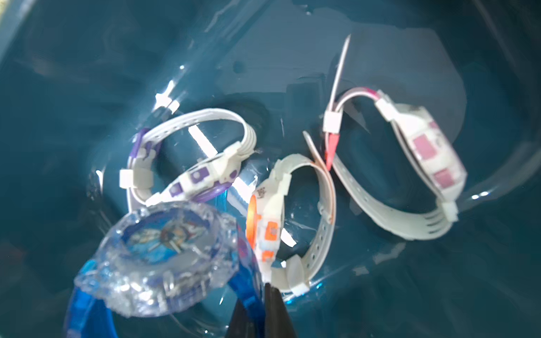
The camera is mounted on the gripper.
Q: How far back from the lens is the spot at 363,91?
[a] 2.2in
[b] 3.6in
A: b
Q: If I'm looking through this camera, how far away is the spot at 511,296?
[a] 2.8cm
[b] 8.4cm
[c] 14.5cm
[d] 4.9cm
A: b
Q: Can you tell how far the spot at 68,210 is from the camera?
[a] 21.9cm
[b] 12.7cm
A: b
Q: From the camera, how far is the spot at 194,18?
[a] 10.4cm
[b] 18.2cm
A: a
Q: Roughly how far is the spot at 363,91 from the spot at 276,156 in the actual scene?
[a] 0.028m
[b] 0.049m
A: b
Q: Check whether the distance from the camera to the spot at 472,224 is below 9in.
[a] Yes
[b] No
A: a
